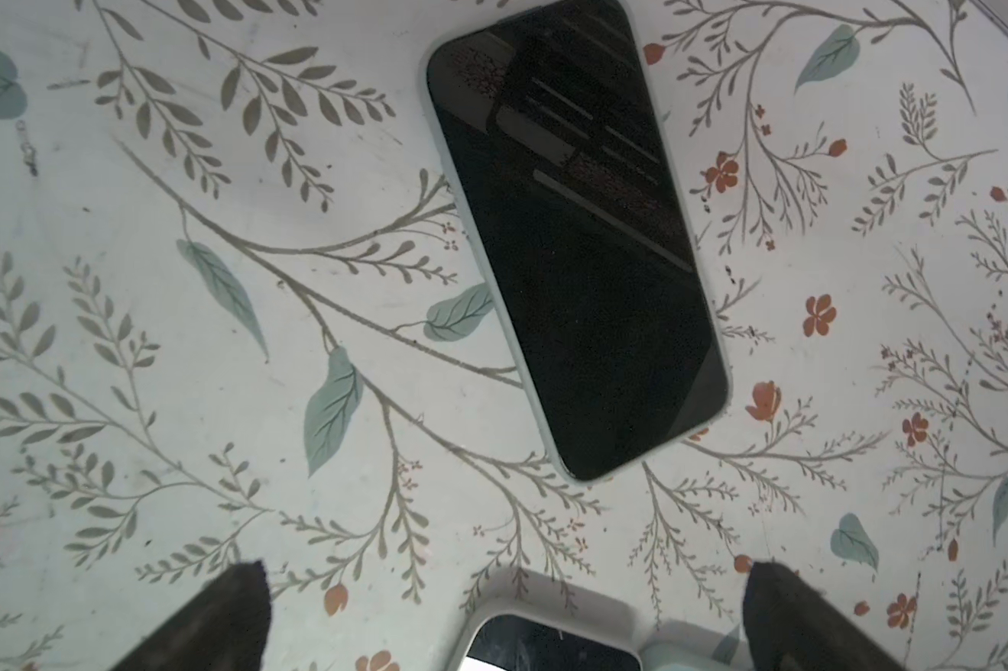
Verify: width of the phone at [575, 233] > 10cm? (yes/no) no
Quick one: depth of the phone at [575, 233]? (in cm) Roughly 17.4cm from the viewpoint.
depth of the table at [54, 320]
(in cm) It's 15.0cm away.
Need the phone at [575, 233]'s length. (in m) around 0.146m
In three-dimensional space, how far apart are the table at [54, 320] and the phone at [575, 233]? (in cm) 15.9cm
